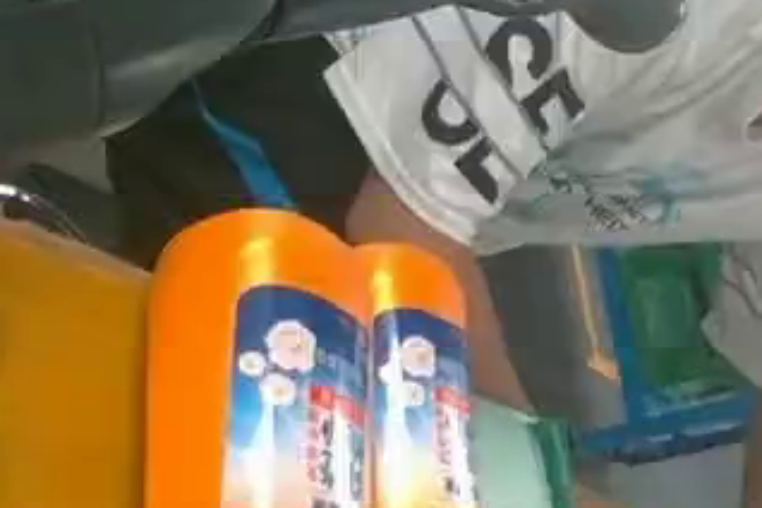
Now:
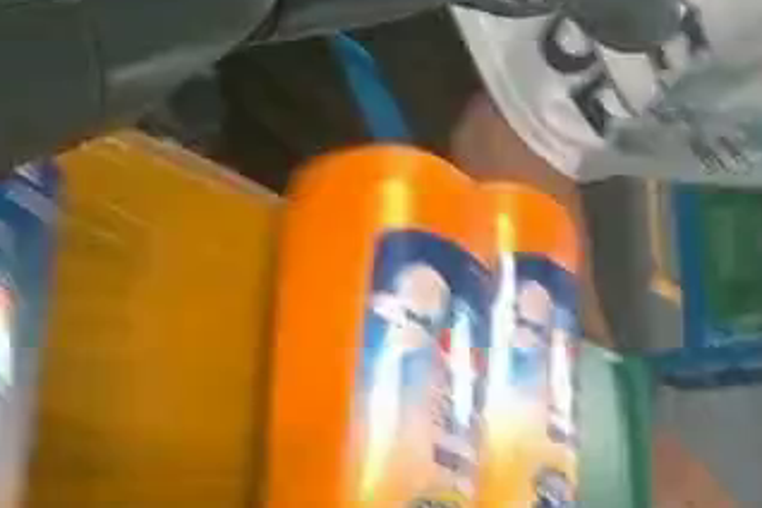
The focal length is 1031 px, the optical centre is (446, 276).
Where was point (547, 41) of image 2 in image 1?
[429, 114]
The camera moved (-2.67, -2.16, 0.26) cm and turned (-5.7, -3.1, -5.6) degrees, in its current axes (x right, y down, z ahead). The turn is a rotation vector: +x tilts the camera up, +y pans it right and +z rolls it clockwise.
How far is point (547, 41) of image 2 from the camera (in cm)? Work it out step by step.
Same point in image 1: (429, 114)
Lens distortion: small
With the camera's turn undone = (429, 114) rotated by (5.7, 3.1, 5.6) degrees = (506, 9)
Disparity in x = 506 - 547 = -41 px
Pixels from centre = 506 - 446 = 60 px
Depth = (focal length · move right - pixels from centre · move ahead) / disparity = (1031 · (-2.67) - 60 · 0.26) / (-41) = (-2752.77 - 15.6) / (-41) = -2768.37 / (-41) = 67.5 cm
